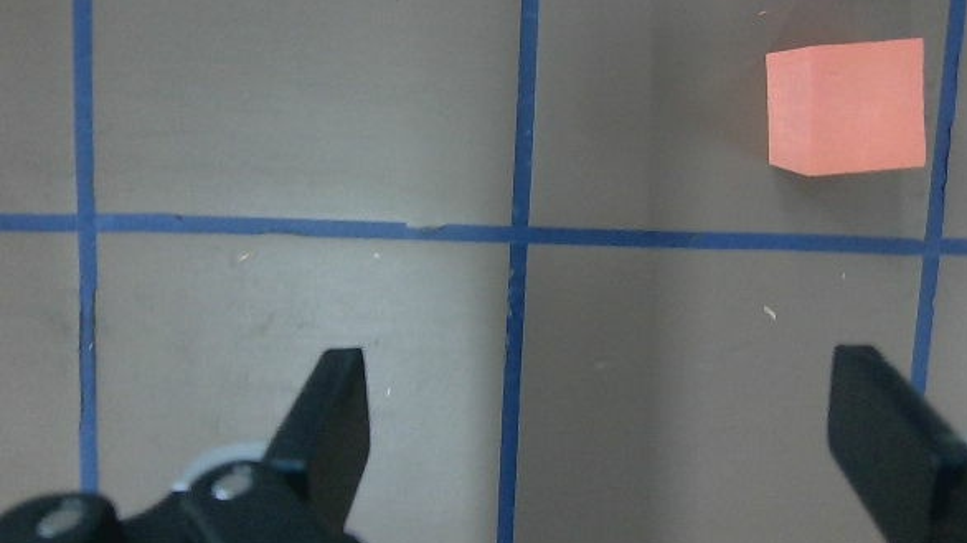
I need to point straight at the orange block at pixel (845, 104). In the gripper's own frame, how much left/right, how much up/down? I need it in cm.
13.2 cm right; 3.0 cm up
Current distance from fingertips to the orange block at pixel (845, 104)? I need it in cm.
26.9 cm
